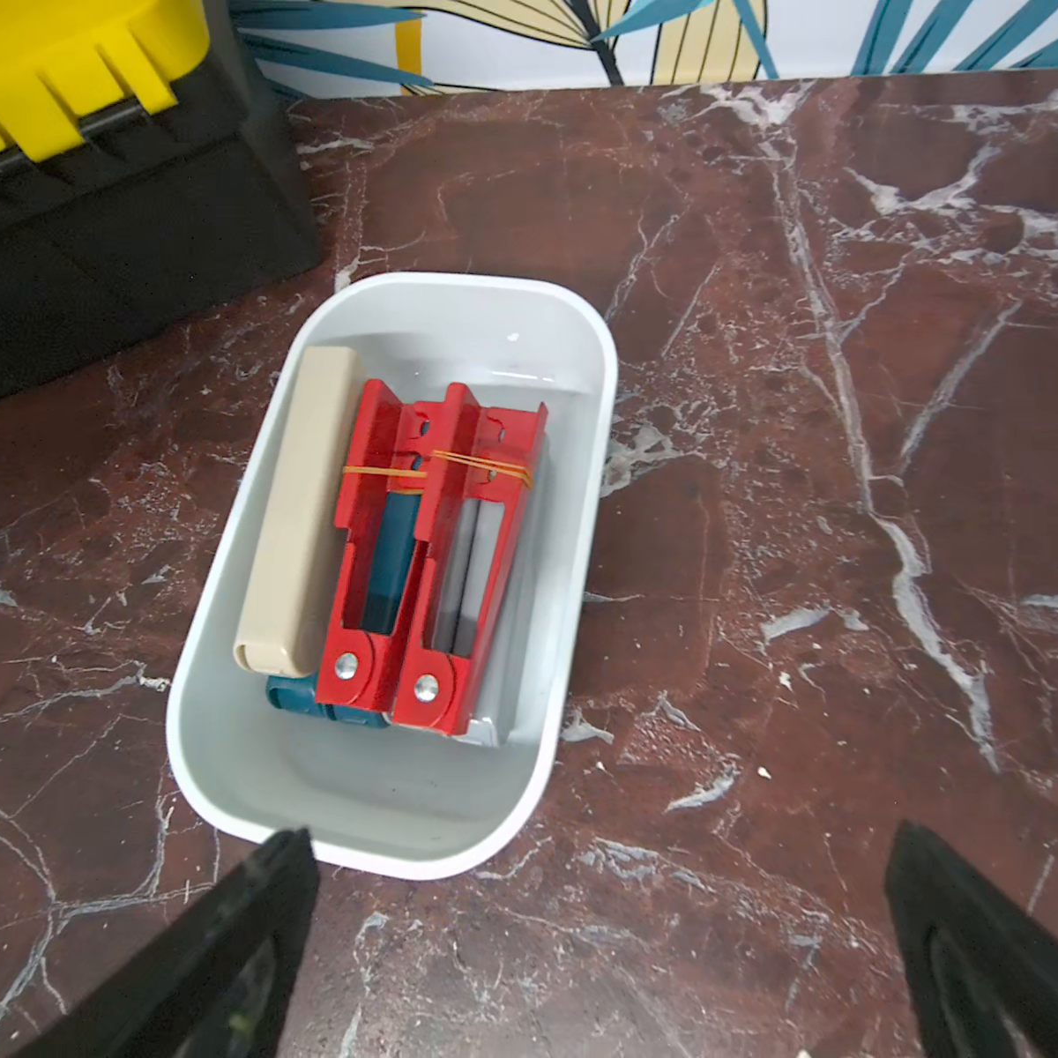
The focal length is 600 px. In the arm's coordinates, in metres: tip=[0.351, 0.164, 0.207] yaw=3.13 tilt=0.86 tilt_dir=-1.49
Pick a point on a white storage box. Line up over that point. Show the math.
White storage box: at (408, 802)
Spot straight below the gripper: (643, 811)
Gap right in the image: about -0.110 m
Gap up in the image: about 0.002 m
Image right, in the arm's axes = (cos(yaw), sin(yaw)) = (cos(3.13), sin(3.13)) = (-1.000, 0.012)
Image up, in the arm's axes = (-sin(yaw), cos(yaw)) = (-0.012, -1.000)
Move = gap right * image right + gap up * image up = -0.110 * (-1.000, 0.012) + 0.002 * (-0.012, -1.000) = (0.110, -0.003) m
Target = tip + move = (0.351, 0.164) + (0.110, -0.003) = (0.461, 0.161) m
Length of the move = sqrt(0.110^2 + (-0.003)^2) = 0.110 m
Lined up already (within 0.02 m)? 0.110 >= 0.02, so no
